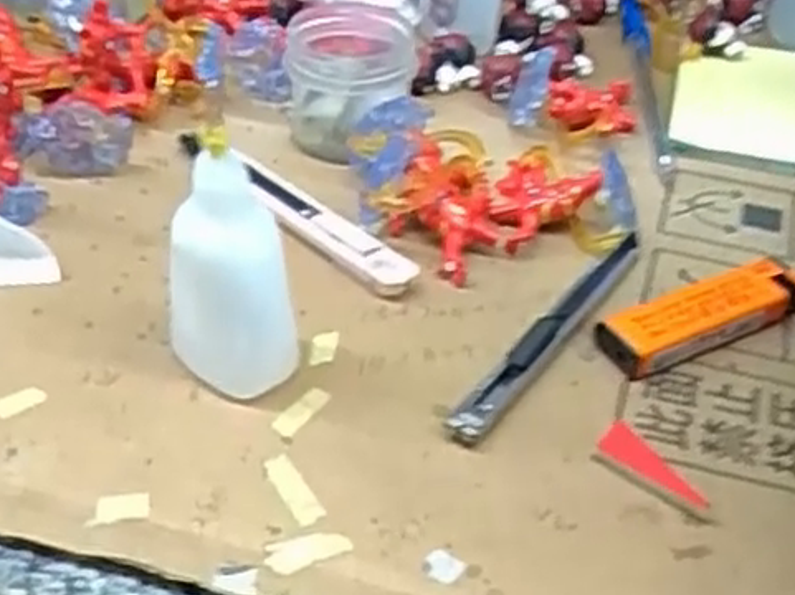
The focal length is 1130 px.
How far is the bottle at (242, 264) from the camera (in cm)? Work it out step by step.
Opposite edges: (213, 129), (242, 400)
Real size across the line of sight ≈ 8.2 cm
Apparent size = √((242 - 213)² + (400 - 129)²) = 273 px
Distance from the camera = focal length × real size / apparent size = 1130 × 8.2 / 273 = 33.9 cm
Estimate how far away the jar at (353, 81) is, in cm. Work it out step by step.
Opposite edges: (345, 0), (345, 163)
Real size across the line of sight ≈ 6.8 cm
Apparent size = 163 - 0 = 163 px
Distance from the camera = focal length × real size / apparent size = 1130 × 6.8 / 163 = 47.1 cm
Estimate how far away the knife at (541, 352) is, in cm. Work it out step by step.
Opposite edges: (637, 239), (454, 440)
Real size across the line of sight ≈ 9.3 cm
Apparent size = √((637 - 454)² + (440 - 239)²) = 272 px
Distance from the camera = focal length × real size / apparent size = 1130 × 9.3 / 272 = 38.6 cm
